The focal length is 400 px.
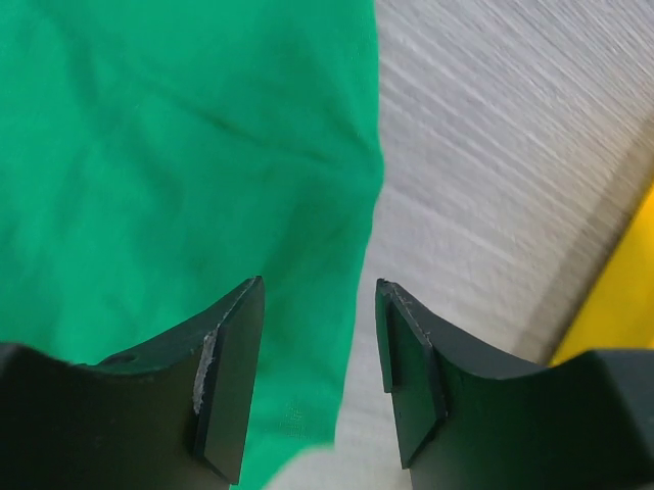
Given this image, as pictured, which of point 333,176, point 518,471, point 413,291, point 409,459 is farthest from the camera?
point 413,291

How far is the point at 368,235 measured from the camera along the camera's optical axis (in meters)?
0.19

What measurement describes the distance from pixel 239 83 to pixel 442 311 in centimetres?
14.6

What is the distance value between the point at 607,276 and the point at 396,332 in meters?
0.18

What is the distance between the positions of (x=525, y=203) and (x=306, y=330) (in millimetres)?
133

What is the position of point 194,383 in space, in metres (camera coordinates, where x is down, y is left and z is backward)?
(0.026, 0.025, -0.074)

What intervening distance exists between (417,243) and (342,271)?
0.131 feet

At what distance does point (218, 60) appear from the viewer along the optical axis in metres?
0.15

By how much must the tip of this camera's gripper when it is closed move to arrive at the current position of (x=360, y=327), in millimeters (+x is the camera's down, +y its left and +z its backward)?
(22, -18, -45)

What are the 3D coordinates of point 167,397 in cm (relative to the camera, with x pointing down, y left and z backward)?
(2.4, 2.5, -6.2)

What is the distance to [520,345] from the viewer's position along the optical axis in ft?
0.76

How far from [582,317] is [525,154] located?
0.11 metres

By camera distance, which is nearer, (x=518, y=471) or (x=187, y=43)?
(x=518, y=471)

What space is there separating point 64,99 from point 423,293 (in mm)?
171

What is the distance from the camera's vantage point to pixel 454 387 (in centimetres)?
6.6

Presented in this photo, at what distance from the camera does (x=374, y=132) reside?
176mm

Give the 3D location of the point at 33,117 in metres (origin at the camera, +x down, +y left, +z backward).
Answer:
(-0.043, 0.101, -0.135)

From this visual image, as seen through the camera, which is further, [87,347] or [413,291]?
[413,291]

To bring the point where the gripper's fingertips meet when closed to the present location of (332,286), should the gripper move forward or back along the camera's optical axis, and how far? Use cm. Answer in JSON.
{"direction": "forward", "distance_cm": 3.6}

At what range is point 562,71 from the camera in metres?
0.20

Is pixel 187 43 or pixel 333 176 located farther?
pixel 333 176

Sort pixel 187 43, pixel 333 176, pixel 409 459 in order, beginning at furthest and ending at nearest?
1. pixel 333 176
2. pixel 187 43
3. pixel 409 459

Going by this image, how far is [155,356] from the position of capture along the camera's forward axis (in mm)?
77

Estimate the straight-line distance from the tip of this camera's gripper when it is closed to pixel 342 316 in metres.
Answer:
0.04

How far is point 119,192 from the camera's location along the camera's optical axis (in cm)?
14.9

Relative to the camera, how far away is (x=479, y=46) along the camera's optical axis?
0.18m

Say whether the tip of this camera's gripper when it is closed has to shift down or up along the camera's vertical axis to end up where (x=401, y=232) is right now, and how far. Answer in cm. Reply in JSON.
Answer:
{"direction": "up", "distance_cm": 2.4}
